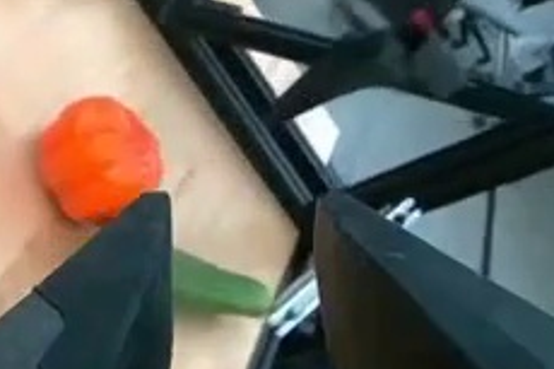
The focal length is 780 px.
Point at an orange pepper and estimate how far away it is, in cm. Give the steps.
Location: (102, 162)
Edge pixels: (49, 192), (143, 124)
Span in pixels = sqrt((143 - 49)^2 + (192 - 124)^2) = 116 px
True span: about 6.9 cm
Distance = focal length * true span / span in pixels = 780 * 6.9 / 116 = 46.4 cm
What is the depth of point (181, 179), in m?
0.587
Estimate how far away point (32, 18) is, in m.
0.532
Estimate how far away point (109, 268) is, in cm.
8.1
